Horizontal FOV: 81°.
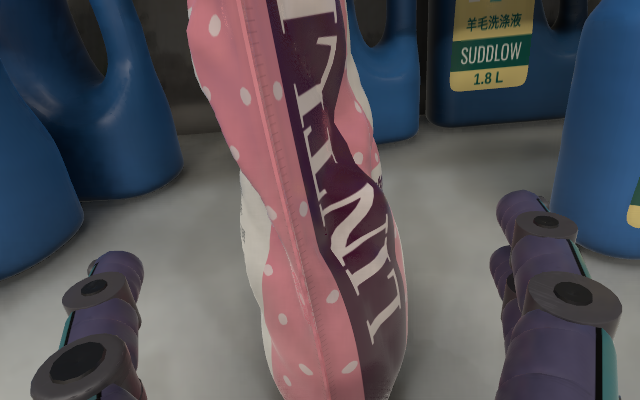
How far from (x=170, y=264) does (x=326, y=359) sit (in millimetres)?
180

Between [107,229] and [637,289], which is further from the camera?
[107,229]

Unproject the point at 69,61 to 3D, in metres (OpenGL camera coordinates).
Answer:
(-0.232, 0.128, -0.346)

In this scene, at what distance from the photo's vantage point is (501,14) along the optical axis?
0.405 m

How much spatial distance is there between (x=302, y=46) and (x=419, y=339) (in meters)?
0.143

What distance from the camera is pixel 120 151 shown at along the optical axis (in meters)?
0.334

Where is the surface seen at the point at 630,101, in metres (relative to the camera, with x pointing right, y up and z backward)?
(0.146, 0.046, -0.175)

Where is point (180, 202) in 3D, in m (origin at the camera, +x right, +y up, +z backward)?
(-0.128, -0.002, -0.343)

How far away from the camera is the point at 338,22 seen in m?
0.087

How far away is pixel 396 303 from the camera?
0.398ft

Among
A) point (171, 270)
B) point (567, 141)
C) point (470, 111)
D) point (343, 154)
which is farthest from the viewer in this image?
point (470, 111)

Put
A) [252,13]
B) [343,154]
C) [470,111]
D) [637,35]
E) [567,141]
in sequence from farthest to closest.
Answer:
[470,111] → [567,141] → [637,35] → [343,154] → [252,13]

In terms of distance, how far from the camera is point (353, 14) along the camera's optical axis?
376 millimetres

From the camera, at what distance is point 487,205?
0.282 metres

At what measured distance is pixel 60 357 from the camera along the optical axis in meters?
0.060

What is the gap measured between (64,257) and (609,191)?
349 millimetres

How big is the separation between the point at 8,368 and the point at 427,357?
19.9 cm

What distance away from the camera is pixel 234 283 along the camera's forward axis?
22.5 cm

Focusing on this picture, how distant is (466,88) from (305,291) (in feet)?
1.387

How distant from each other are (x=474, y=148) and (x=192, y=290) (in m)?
0.317

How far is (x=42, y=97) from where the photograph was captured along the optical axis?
321mm

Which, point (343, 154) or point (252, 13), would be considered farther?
point (343, 154)

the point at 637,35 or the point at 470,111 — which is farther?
the point at 470,111
